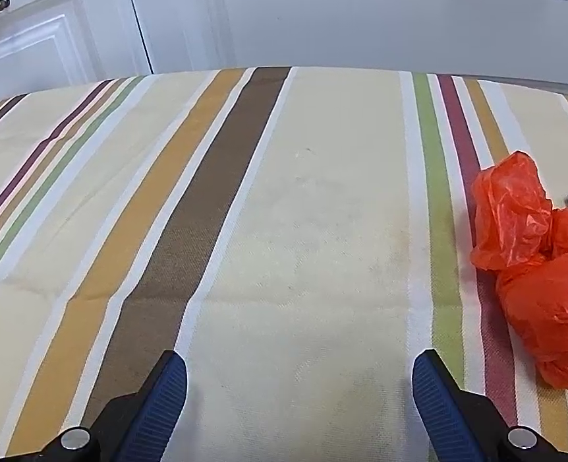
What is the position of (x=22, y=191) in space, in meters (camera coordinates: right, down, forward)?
(-0.187, -0.031, 0.247)

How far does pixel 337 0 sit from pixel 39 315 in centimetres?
38.0

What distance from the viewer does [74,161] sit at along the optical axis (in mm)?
261

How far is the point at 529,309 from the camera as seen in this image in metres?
0.112

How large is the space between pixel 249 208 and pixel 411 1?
315 mm

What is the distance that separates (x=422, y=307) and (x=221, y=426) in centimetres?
8.7

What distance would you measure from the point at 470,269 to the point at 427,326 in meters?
0.035

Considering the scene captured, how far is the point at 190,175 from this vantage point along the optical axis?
227 mm

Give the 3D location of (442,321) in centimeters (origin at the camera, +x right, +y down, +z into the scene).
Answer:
(6.0, 3.4, 14.4)

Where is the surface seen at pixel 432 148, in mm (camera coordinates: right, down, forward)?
(85, -48, 220)

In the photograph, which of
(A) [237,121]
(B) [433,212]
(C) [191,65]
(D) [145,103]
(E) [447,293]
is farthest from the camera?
(C) [191,65]

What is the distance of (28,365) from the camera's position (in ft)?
0.490

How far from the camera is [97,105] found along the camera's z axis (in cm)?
32.3

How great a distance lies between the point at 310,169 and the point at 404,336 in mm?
108

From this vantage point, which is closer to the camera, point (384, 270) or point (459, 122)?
point (384, 270)

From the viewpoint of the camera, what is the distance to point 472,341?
136mm

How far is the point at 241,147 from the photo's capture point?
0.240m

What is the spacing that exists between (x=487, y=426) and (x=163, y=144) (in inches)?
9.50

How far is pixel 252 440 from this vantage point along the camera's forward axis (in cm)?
12.2

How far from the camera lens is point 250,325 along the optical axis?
154 millimetres

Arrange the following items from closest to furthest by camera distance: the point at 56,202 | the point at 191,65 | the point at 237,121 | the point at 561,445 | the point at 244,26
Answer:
the point at 561,445
the point at 56,202
the point at 237,121
the point at 244,26
the point at 191,65

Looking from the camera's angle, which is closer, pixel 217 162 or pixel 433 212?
pixel 433 212

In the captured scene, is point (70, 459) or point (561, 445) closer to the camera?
point (70, 459)
